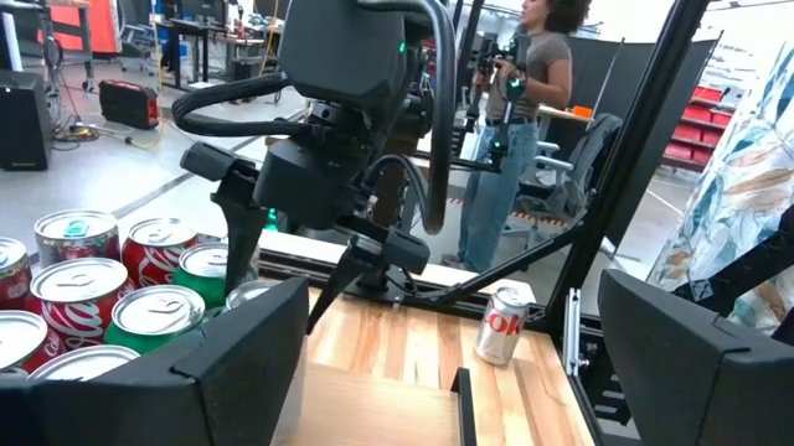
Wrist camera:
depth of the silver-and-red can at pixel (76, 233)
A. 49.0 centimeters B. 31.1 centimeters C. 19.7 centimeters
B.
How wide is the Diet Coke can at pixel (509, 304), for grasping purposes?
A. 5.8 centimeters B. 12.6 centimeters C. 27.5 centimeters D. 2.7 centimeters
A.
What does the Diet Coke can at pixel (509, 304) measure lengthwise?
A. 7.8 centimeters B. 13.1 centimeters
B.
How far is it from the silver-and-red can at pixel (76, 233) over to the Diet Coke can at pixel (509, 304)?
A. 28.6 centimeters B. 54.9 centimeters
B.
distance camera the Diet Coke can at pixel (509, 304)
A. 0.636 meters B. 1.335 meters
A.
